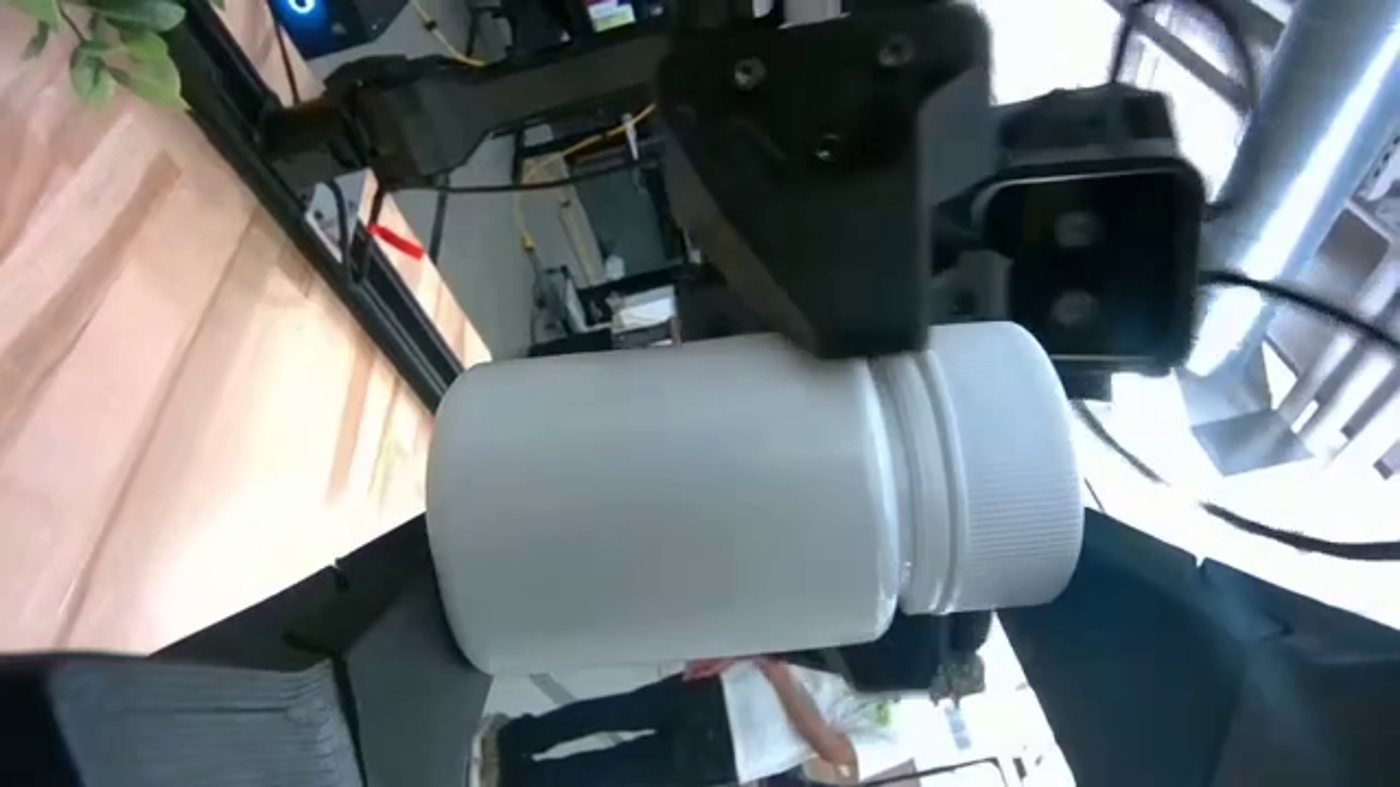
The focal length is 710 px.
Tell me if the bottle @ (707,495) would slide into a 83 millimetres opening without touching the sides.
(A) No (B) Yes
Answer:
B
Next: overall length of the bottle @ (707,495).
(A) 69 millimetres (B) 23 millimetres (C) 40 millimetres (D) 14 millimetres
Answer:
A
